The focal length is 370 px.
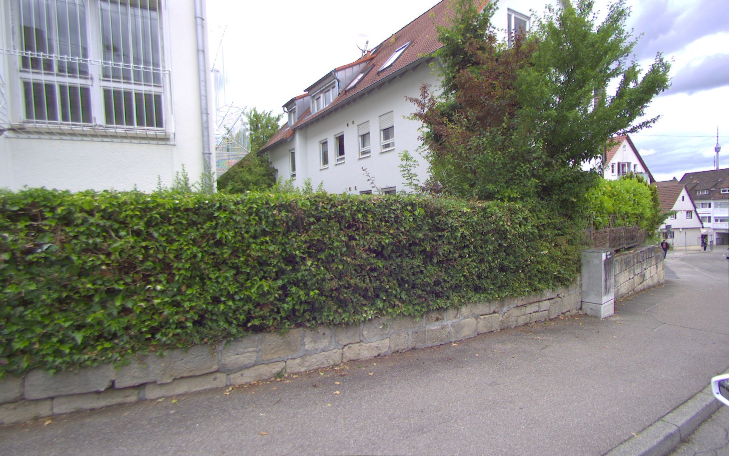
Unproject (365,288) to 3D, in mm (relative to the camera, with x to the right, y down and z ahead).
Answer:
(-22, 569, 3856)

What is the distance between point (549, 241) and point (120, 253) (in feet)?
17.9

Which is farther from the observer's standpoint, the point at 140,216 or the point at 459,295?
the point at 459,295

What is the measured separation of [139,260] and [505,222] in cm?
414

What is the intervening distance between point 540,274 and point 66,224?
5594mm

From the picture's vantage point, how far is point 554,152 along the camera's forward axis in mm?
6066

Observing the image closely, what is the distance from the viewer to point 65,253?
2610mm

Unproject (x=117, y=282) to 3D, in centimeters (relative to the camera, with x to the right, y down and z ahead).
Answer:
(-182, 36, 272)

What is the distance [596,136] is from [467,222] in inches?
110

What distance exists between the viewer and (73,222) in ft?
8.61

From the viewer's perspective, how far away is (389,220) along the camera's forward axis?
3.96 meters

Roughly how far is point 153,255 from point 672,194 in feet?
247

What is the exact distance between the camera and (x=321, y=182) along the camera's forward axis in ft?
62.7

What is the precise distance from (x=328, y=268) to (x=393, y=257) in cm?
88

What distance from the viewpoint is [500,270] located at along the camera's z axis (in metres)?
5.13

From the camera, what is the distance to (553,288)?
5.83m

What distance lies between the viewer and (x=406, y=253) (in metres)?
4.20

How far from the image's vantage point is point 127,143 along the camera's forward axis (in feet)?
17.3

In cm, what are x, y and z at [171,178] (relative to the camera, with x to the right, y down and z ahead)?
(-292, -76, 558)

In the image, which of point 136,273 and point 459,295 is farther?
point 459,295

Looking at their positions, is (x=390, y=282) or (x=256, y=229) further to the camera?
(x=390, y=282)

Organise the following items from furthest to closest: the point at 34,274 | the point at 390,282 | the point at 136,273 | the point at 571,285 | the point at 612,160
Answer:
the point at 612,160
the point at 571,285
the point at 390,282
the point at 136,273
the point at 34,274

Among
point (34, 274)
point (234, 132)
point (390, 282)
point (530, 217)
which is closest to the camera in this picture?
point (34, 274)
